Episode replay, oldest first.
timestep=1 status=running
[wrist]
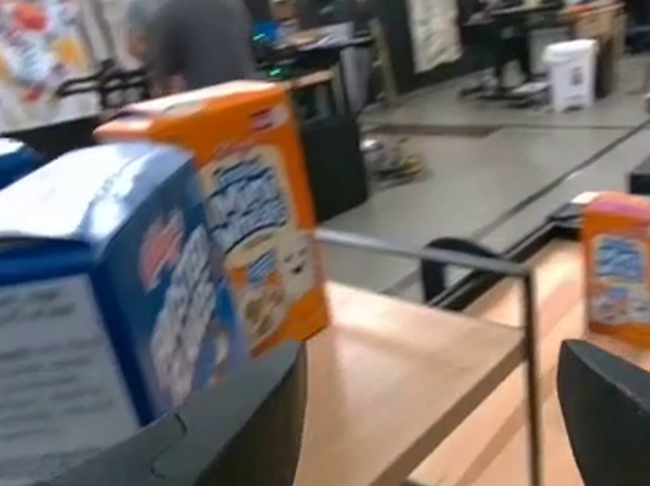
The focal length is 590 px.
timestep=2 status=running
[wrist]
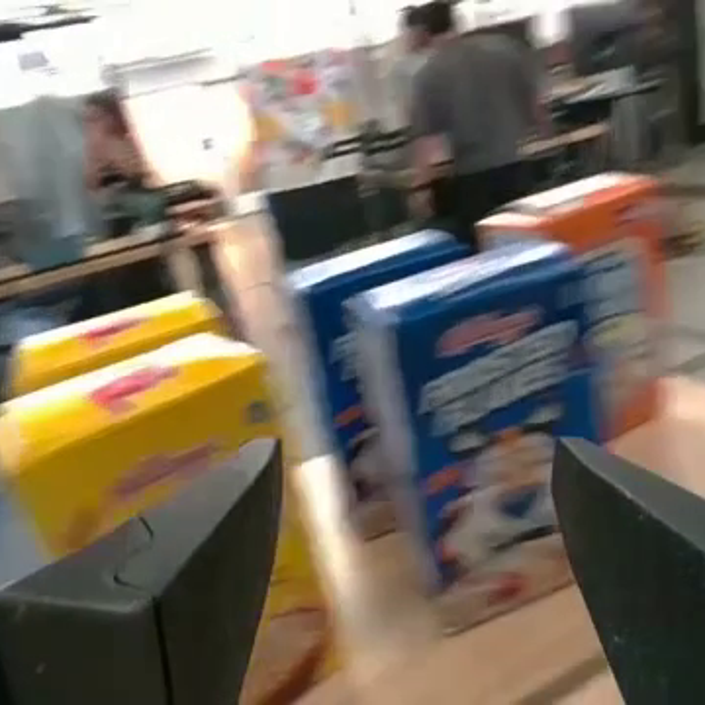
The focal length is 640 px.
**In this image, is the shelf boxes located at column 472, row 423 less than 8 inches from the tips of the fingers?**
Yes

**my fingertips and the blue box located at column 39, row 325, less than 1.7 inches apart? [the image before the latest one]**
No

